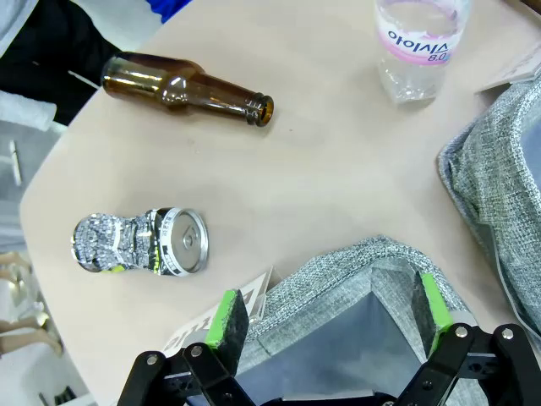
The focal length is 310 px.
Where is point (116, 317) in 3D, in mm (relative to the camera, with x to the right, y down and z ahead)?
(-171, 122, 296)

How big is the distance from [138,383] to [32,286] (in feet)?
7.697

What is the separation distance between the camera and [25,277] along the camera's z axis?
5.562 ft

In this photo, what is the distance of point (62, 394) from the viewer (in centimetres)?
153.3

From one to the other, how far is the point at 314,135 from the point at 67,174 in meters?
0.317

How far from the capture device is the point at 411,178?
0.227 meters

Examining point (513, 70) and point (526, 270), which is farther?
point (513, 70)

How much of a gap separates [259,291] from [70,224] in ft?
0.895

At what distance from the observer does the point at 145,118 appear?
1.007 feet

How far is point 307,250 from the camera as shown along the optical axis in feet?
0.805

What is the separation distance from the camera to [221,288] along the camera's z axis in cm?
26.3

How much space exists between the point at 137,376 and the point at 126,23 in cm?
215.3

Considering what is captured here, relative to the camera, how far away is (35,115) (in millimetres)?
571

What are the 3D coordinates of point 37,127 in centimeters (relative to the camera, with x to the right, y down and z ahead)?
(-60.5, -20.8, 61.3)

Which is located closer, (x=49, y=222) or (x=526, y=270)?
(x=526, y=270)

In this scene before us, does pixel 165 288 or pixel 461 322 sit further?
pixel 165 288

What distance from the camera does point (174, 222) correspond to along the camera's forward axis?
9.07 inches

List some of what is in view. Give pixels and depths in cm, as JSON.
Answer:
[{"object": "brown bottle", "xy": [182, 90], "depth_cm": 24.8}, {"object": "table", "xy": [338, 169], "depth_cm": 24.4}, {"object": "silver can", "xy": [139, 243], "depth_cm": 24.0}]
